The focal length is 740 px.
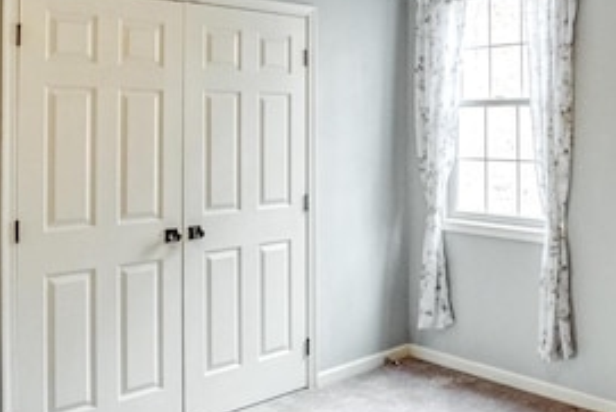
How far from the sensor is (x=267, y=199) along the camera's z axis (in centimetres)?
409

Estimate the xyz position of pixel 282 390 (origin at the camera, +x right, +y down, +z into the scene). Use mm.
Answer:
(-125, 1030, 4196)

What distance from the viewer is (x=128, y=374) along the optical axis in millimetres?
3591

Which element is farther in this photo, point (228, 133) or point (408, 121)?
point (408, 121)

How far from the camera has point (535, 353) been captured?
13.4ft

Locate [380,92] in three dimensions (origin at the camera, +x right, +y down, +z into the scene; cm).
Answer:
(47, -71, 459)

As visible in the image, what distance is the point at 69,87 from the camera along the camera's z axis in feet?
11.0

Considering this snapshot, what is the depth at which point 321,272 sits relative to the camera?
4349 mm

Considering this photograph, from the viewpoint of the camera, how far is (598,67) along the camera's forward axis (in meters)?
3.69

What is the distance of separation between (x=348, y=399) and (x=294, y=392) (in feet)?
1.09

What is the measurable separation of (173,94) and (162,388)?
1.42m

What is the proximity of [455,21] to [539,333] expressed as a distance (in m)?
1.88

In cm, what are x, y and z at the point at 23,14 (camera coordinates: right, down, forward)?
(-115, -79, 320)

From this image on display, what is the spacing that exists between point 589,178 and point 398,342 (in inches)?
66.8

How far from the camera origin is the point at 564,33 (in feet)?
12.4

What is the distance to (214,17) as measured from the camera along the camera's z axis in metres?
3.79

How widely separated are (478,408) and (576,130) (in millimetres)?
1573

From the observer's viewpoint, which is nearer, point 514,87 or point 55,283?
point 55,283

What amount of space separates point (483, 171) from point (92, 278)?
7.54ft

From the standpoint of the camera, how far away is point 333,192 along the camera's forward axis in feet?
14.5

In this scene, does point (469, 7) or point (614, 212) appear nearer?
point (614, 212)
